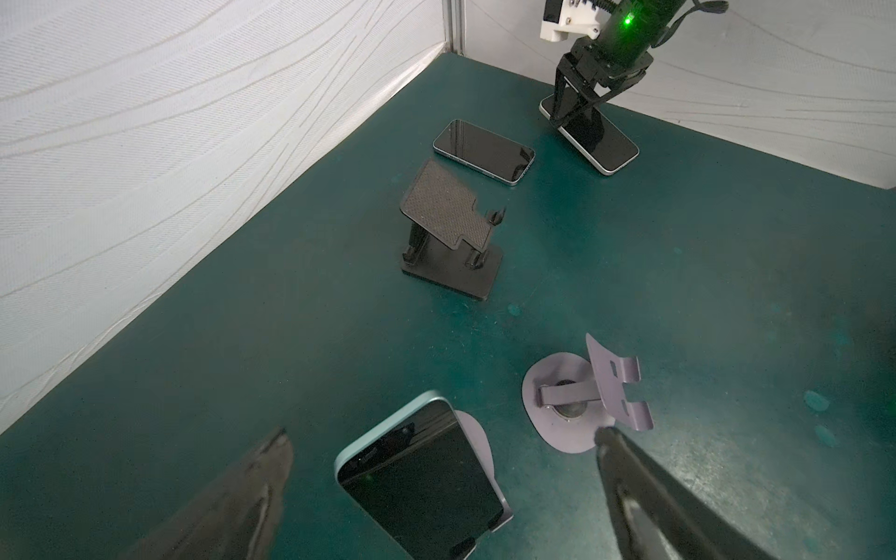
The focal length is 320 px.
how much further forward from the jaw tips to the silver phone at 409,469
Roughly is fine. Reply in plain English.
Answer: It's 54 mm.
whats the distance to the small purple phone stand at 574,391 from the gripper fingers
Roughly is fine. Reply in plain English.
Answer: 232 mm in a straight line.
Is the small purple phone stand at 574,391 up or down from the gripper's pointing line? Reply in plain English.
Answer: In gripper coordinates, pointing straight at the small purple phone stand at 574,391 requires the gripper to move down.
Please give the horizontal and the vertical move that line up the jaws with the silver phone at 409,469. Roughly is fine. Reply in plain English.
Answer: Slide 18 mm to the left and 94 mm down.
